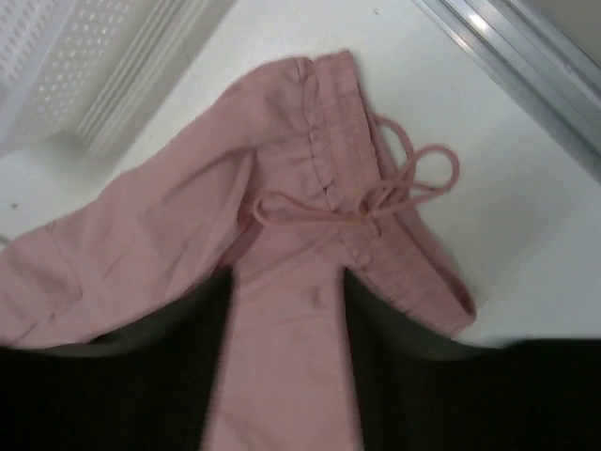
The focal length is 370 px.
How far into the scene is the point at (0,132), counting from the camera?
259 mm or so.
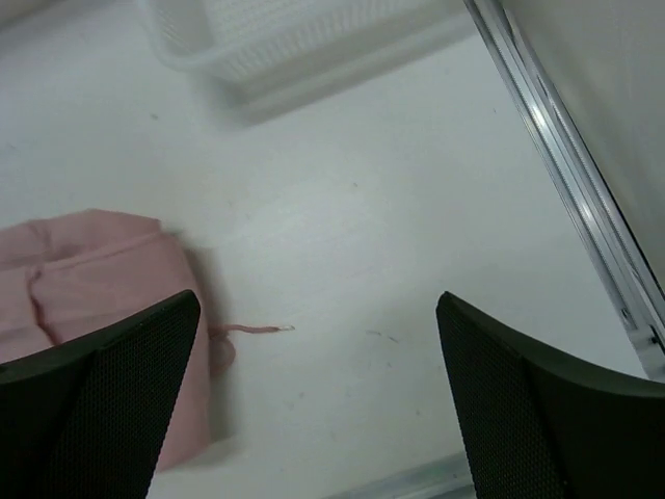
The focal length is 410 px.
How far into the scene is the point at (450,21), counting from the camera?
457 mm or so.
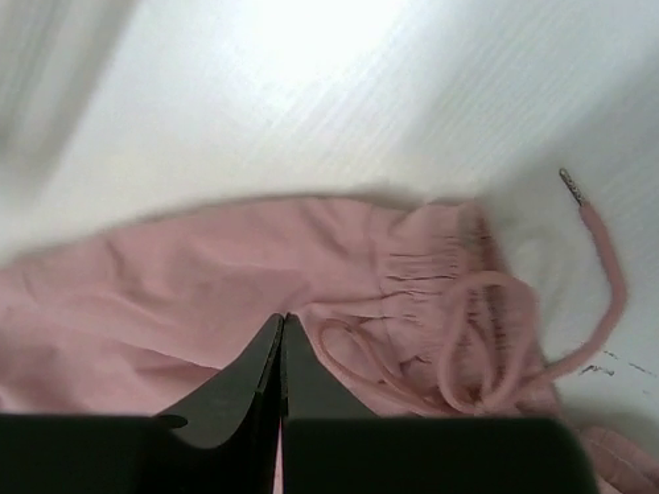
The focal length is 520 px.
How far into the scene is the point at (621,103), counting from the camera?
206 mm or so.
